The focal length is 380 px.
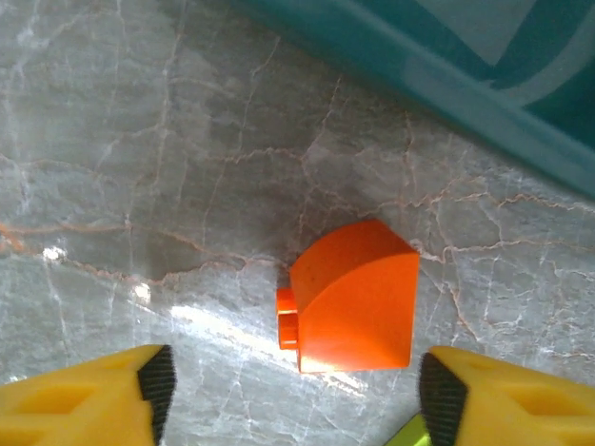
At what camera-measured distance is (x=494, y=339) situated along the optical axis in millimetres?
133

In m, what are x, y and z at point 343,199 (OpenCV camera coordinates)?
(0.014, -0.007, 0.115)

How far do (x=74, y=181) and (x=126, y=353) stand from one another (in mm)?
54

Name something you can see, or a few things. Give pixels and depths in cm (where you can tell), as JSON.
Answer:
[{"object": "teal tray", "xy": [448, 63]}, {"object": "sloped orange brick", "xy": [358, 296], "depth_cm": 8.9}, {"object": "table", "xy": [134, 139], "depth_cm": 10.5}]

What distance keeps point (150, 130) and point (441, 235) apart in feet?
0.31

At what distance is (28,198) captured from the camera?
10.6 cm

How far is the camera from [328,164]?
112mm

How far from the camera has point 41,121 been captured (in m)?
0.10

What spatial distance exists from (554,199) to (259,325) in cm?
10.4

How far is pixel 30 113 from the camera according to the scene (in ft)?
0.33

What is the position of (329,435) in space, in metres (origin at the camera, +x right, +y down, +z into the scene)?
(0.012, 0.079, 0.137)

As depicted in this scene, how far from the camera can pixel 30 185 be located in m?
0.10

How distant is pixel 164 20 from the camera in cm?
9.8

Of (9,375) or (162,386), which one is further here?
(9,375)

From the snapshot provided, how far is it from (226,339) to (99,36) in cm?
9.6

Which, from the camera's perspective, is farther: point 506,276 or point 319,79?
point 506,276

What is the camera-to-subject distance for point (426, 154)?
114 mm
